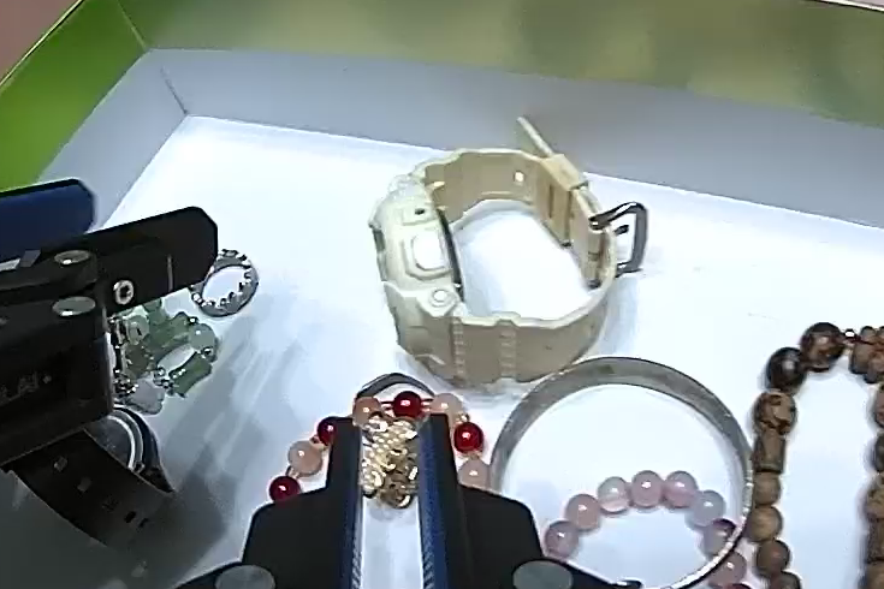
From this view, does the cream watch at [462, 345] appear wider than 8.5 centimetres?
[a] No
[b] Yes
[a] No
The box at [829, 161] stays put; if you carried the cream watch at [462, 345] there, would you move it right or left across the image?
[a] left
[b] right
[b] right
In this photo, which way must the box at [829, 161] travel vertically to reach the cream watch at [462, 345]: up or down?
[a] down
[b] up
[a] down
